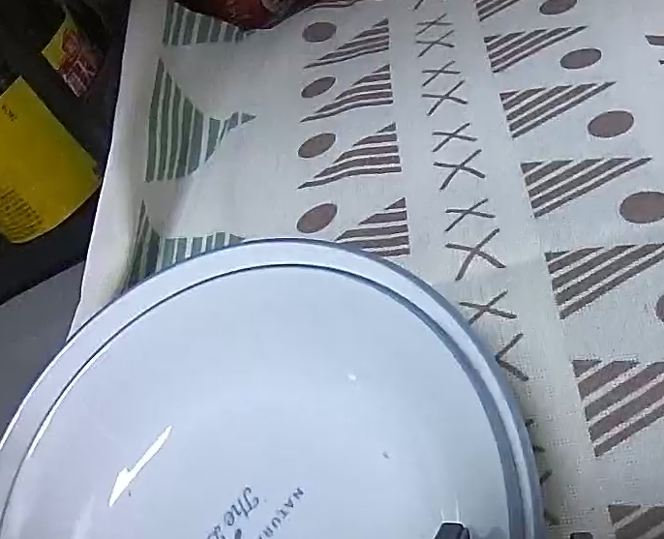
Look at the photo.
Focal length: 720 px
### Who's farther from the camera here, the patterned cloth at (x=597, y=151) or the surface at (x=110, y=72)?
the surface at (x=110, y=72)

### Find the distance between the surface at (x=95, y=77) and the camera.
~339 mm

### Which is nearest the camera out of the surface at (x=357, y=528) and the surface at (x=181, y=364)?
the surface at (x=357, y=528)

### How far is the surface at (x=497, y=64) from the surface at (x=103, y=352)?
~205 mm

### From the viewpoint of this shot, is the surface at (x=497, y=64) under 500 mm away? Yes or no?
yes

